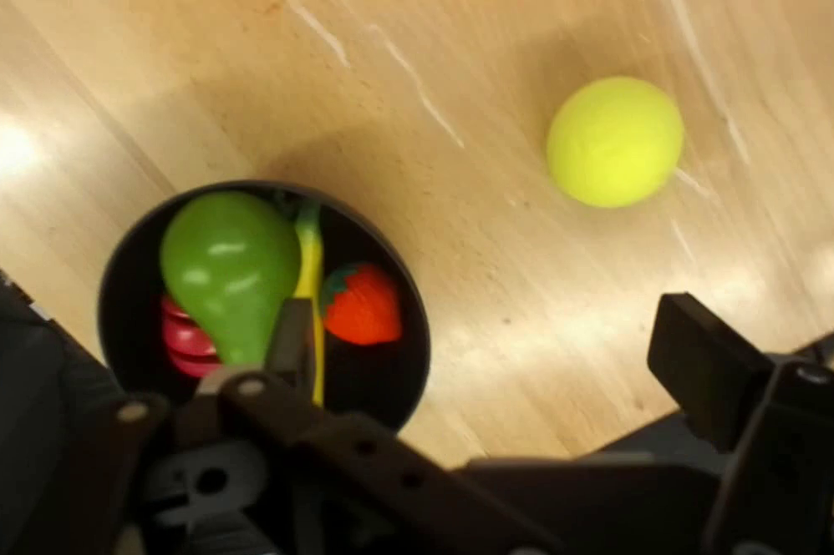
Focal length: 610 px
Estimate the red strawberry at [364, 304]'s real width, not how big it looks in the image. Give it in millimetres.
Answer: The red strawberry at [364, 304] measures 39 mm across.
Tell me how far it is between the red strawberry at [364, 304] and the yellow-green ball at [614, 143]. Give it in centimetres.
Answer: The 3D distance between the red strawberry at [364, 304] and the yellow-green ball at [614, 143] comes to 14.3 cm.
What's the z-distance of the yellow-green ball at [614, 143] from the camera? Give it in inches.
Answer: Seen from the camera, the yellow-green ball at [614, 143] lies at a depth of 10.6 in.
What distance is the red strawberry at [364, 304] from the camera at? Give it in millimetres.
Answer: In camera coordinates, the red strawberry at [364, 304] has a depth of 322 mm.
